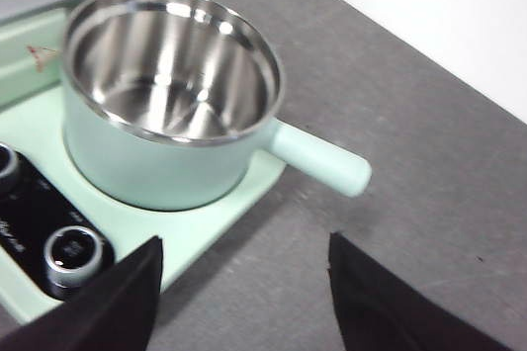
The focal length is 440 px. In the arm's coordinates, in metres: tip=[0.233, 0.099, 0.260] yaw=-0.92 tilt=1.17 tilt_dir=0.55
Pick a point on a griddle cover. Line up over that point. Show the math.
Griddle cover: pixel (43, 55)
Going straight down, the gripper lands: below the image
Error right in the image ≈ -0.132 m
Error up in the image ≈ 0.228 m
Image right, in the arm's axes = (cos(yaw), sin(yaw)) = (cos(-0.92), sin(-0.92)) = (0.606, -0.796)
Image up, in the arm's axes = (-sin(yaw), cos(yaw)) = (0.796, 0.606)
Move = error right × image right + error up × image up = -0.132 × (0.606, -0.796) + 0.228 × (0.796, 0.606) = (0.101, 0.243) m
Target = tip + move = (0.233, 0.099) + (0.101, 0.243) = (0.334, 0.342) m
Length of the move = √(0.101² + 0.243²) = 0.263 m
Lined up already (within 0.02 m)? 0.263 ≥ 0.02, so no
